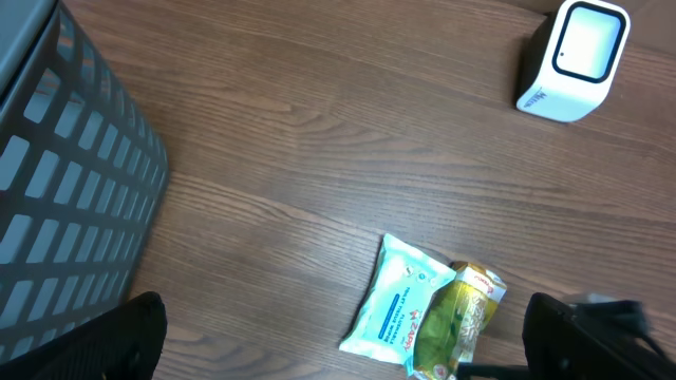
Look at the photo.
How far are the gripper fingertips from the teal wipes packet?
I estimate 29.4 cm.

